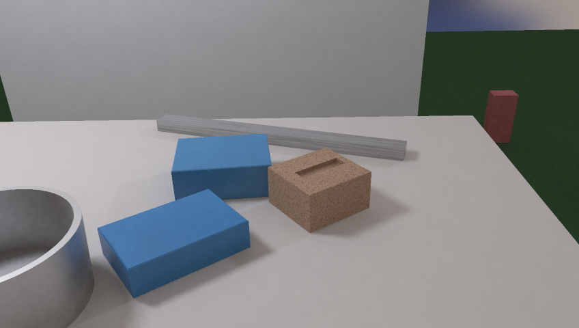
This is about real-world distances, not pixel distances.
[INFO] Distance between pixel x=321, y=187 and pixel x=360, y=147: 13.3 centimetres
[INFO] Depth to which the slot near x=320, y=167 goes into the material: 0.4 centimetres
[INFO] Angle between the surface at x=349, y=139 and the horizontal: 1 degree
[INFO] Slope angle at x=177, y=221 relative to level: 0 degrees
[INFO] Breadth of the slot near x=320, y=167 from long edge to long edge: 1.2 centimetres
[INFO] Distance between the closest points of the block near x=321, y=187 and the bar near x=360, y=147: 5.9 centimetres
